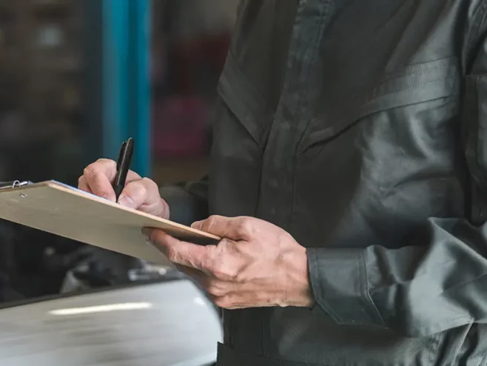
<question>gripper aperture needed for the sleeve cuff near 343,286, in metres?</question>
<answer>0.06 meters</answer>
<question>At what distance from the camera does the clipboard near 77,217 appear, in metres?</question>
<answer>1.31 meters</answer>
